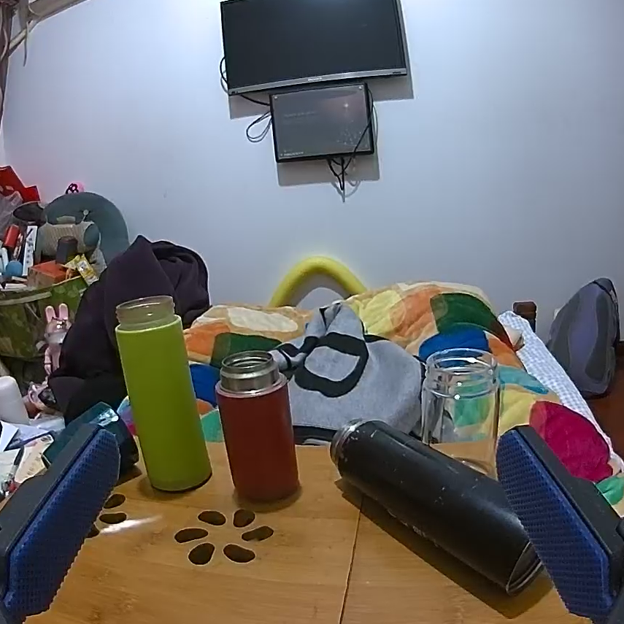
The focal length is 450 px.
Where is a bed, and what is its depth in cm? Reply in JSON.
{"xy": [462, 322], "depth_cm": 94.5}
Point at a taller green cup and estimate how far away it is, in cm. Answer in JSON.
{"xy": [161, 395], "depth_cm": 37.8}
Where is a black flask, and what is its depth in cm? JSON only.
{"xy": [430, 506], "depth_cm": 27.7}
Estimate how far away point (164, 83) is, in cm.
178.8
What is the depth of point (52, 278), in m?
1.666
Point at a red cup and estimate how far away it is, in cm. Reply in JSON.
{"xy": [256, 429], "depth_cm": 35.8}
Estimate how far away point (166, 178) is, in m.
1.913
